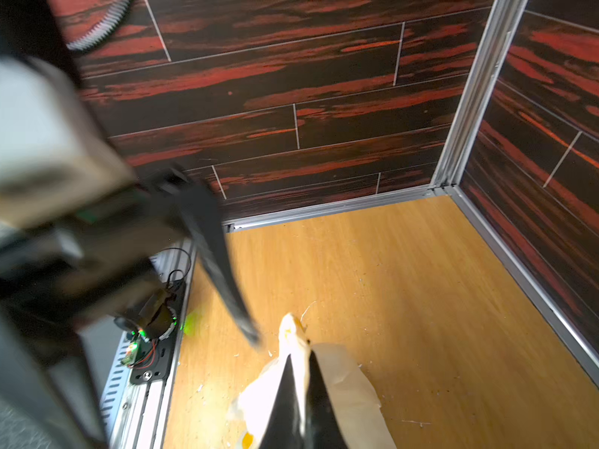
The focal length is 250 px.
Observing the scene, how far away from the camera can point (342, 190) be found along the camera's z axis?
2.486 ft

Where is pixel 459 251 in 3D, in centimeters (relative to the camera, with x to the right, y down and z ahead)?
(36.5, 5.8, 58.4)

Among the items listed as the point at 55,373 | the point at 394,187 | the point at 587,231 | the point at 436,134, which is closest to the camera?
the point at 55,373

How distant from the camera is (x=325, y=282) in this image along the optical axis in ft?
1.863

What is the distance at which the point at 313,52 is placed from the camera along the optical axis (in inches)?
19.65

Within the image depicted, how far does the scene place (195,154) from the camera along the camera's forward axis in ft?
2.032

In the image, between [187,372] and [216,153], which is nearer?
[187,372]

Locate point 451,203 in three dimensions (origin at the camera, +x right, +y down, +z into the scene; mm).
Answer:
(403, -52, 680)

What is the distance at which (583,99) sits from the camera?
392mm

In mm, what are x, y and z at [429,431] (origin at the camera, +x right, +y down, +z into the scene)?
(196, 294, 387)

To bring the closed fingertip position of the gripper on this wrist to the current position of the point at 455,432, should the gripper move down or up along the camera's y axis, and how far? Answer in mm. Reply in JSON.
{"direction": "down", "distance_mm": 241}

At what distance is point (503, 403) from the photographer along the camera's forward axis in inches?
15.80

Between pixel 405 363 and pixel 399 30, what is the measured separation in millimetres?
583

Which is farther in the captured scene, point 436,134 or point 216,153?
point 436,134

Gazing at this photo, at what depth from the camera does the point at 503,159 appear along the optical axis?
1.849 ft

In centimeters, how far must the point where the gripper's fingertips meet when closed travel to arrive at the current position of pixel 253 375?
43.2

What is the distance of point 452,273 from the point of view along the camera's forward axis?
0.551m

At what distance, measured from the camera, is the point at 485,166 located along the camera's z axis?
0.623m

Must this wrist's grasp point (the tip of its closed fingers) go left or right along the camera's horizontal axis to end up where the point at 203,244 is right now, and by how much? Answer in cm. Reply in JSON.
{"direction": "left", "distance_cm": 5.5}

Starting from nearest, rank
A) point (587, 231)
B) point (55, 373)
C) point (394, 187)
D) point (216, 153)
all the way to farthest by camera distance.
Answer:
1. point (55, 373)
2. point (587, 231)
3. point (216, 153)
4. point (394, 187)

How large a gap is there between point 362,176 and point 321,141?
0.561ft

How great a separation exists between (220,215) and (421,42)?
1.900 feet

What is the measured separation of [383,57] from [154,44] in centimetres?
44.9

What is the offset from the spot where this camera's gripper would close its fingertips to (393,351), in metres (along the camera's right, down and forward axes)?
(0.167, 0.166, 0.369)

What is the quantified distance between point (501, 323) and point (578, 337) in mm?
119

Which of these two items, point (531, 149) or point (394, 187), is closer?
point (531, 149)

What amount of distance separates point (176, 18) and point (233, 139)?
0.759 feet
